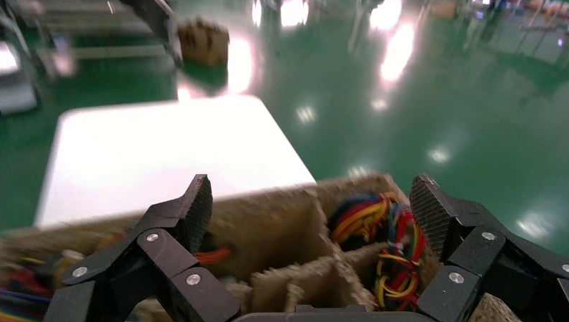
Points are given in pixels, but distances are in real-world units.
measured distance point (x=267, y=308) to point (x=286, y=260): 0.11 m
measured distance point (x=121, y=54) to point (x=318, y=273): 2.72 m
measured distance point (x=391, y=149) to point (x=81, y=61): 2.31 m
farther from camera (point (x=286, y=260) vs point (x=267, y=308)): Point (x=286, y=260)
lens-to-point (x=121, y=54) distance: 2.47 m
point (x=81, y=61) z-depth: 2.35 m
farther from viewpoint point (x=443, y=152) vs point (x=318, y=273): Point (x=443, y=152)
